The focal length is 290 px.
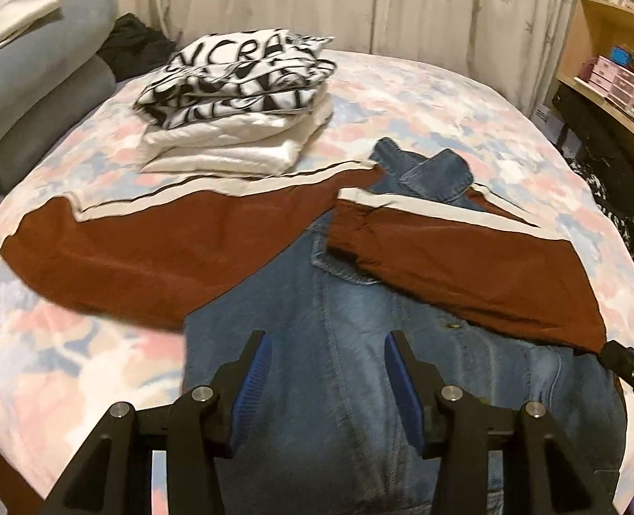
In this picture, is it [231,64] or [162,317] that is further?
[231,64]

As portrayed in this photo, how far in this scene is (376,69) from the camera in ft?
3.421

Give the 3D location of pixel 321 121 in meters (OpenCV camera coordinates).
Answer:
(0.007, -0.287, 0.576)

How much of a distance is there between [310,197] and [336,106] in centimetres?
41.4

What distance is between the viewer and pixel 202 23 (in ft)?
3.792

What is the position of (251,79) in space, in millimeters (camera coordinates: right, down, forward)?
(-111, -295, 414)

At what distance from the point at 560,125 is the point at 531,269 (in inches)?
56.39

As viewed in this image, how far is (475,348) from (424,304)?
9.4 cm

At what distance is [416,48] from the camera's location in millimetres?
1238

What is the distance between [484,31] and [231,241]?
1.716 meters

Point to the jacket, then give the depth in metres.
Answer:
[346, 338], 0.275 metres

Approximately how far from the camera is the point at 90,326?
0.877 feet

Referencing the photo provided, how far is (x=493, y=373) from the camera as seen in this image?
0.232 meters

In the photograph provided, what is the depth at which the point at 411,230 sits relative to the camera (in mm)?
396

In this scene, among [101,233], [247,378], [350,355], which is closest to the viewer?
[247,378]

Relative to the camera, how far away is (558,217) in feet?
1.683

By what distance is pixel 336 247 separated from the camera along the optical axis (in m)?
0.364

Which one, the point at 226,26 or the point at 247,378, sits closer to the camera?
the point at 247,378
